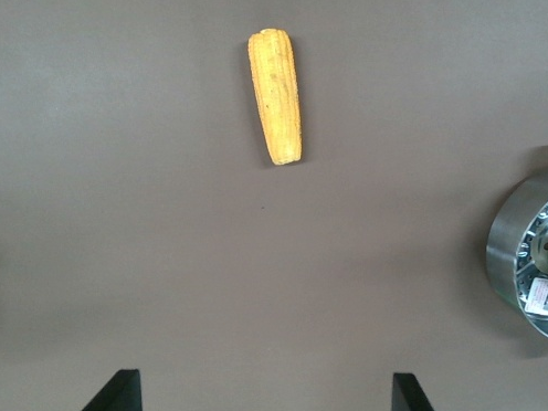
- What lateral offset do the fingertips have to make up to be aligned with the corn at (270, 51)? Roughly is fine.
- left: 19 mm
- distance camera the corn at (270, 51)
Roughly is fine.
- 483 mm
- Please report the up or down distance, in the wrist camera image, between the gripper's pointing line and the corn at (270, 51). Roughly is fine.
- up: 220 mm
